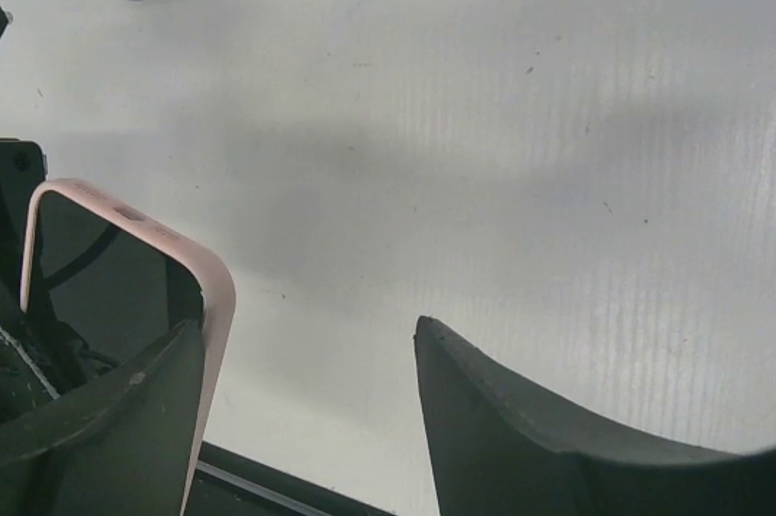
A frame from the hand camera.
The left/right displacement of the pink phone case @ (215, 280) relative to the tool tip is 2.5 cm to the left.
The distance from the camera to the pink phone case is 14.9 cm.
